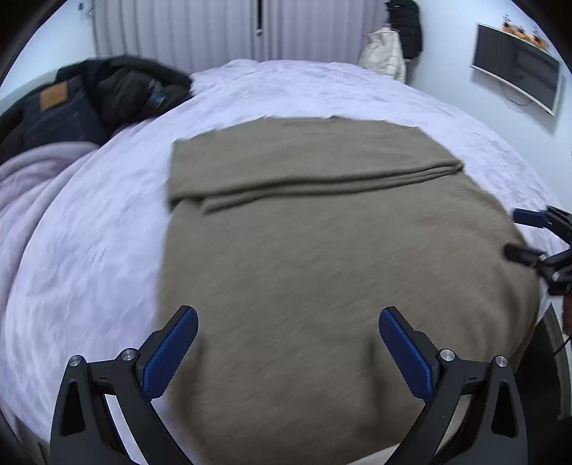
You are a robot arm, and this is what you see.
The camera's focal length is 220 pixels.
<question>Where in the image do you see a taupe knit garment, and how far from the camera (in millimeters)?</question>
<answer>321,250, 173 millimeters</answer>
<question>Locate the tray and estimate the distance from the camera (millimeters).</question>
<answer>I can't spot any tray.</answer>
